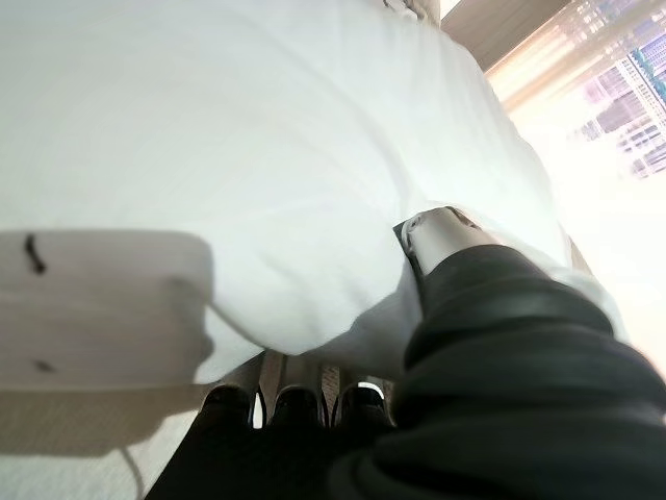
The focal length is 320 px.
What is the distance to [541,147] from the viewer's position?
272.2cm

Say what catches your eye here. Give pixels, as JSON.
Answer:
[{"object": "cloth", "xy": [259, 186]}]
